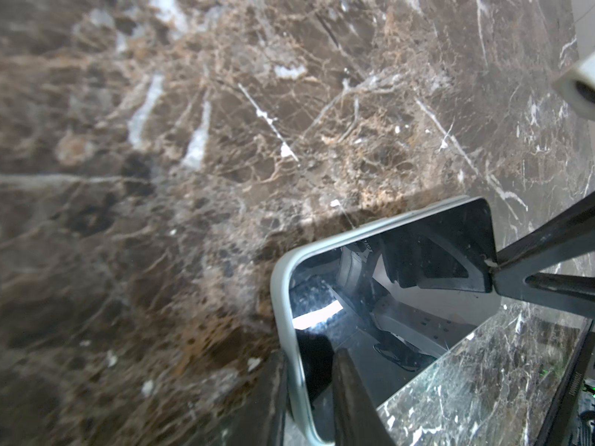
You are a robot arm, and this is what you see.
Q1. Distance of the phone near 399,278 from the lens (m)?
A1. 0.117 meters

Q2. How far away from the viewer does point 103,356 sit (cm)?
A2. 7.4 centimeters

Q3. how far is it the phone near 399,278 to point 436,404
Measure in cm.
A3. 9.1 centimeters

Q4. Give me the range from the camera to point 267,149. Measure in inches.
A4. 3.9 inches

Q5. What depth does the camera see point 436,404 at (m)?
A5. 0.148 meters

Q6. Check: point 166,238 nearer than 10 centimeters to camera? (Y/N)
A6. Y

